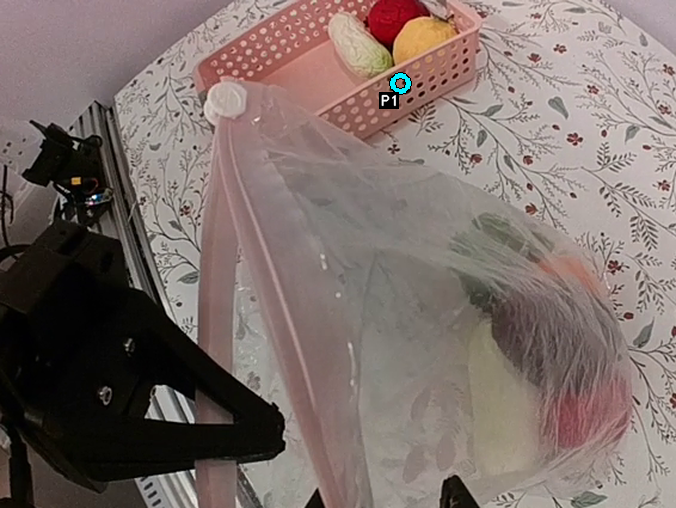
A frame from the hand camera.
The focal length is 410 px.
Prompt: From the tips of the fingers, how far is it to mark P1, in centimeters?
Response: 37.1 cm

